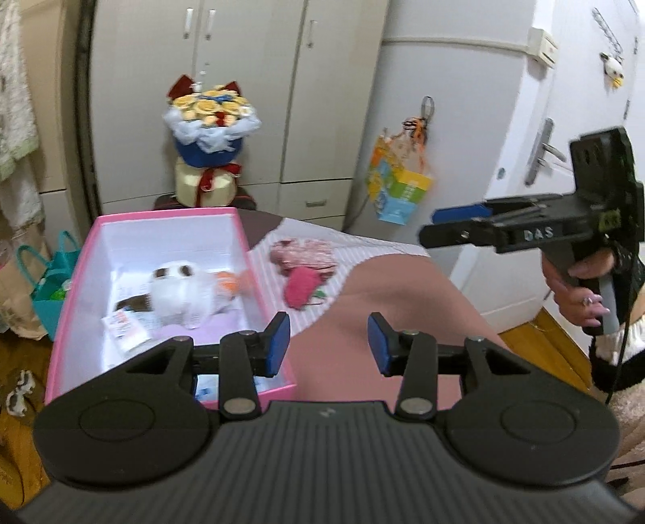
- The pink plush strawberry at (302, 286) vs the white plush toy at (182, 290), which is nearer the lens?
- The white plush toy
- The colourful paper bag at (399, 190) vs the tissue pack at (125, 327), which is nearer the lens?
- The tissue pack
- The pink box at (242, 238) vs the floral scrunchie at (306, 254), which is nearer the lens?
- The pink box
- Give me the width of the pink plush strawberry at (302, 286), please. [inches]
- About 1.6in
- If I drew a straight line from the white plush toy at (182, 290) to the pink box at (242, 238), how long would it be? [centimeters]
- About 10.1cm
